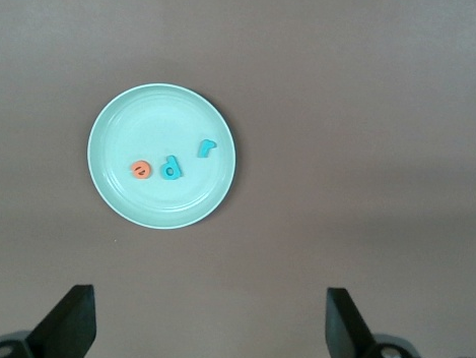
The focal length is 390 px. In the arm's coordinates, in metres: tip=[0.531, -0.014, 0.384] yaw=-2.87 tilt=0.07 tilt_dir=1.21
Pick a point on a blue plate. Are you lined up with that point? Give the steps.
Blue plate: pixel (161, 125)
Spot straight below the gripper: (240, 149)
Error right in the picture ≈ -0.107 m
Error up in the picture ≈ 0.034 m
Picture right, in the arm's axes = (cos(yaw), sin(yaw)) = (cos(-2.87), sin(-2.87)) = (-0.963, -0.268)
Picture up, in the arm's axes = (-sin(yaw), cos(yaw)) = (0.268, -0.963)
Move = error right × picture right + error up × picture up = -0.107 × (-0.963, -0.268) + 0.034 × (0.268, -0.963) = (0.112, -0.004) m
Target = tip + move = (0.531, -0.014) + (0.112, -0.004) = (0.643, -0.018) m
Distance to move = √(0.112² + (-0.004)²) = 0.112 m
Lined up (within 0.02 m)? 0.112 ≥ 0.02, so no
